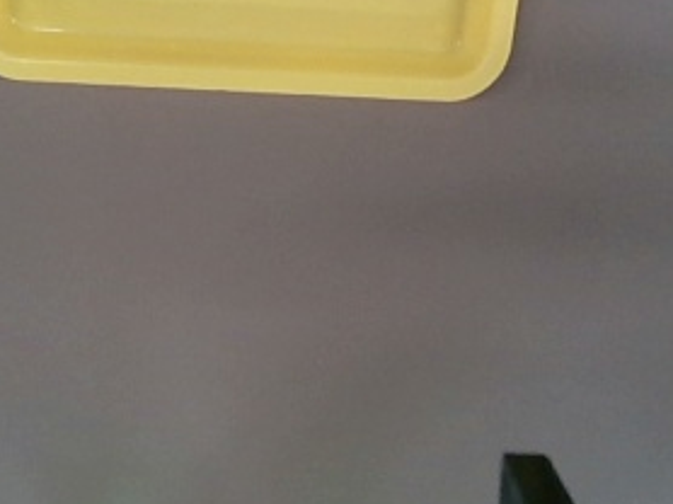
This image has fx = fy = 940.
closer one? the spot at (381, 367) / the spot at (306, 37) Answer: The spot at (306, 37)
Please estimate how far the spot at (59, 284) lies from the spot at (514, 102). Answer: About 0.332 m
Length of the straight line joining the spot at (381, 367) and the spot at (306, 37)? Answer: About 0.250 m
